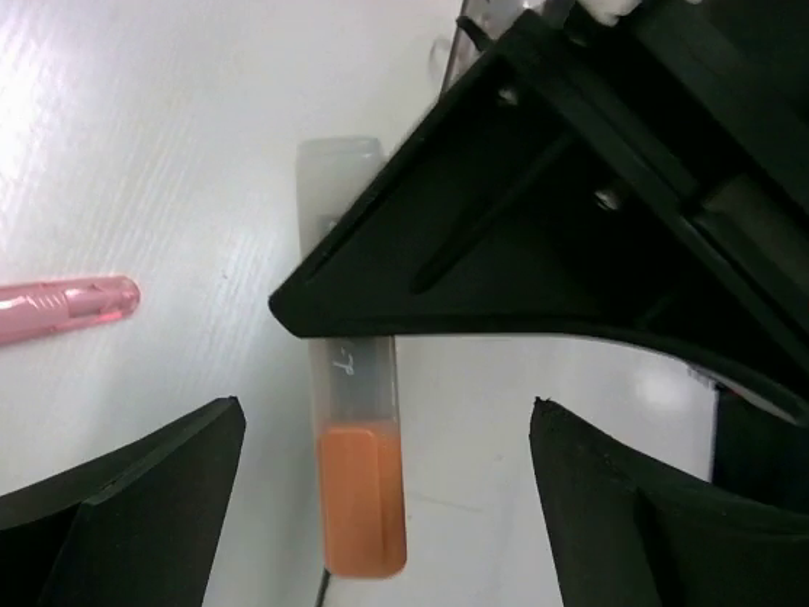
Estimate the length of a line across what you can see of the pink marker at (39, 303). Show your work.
True size ≈ 2.5 cm
Edges: (38, 284), (43, 334)
Size in pixels = √((43 - 38)² + (334 - 284)²) = 50 px
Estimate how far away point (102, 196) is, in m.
0.304
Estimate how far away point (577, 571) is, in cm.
11.1
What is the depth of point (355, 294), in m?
0.135
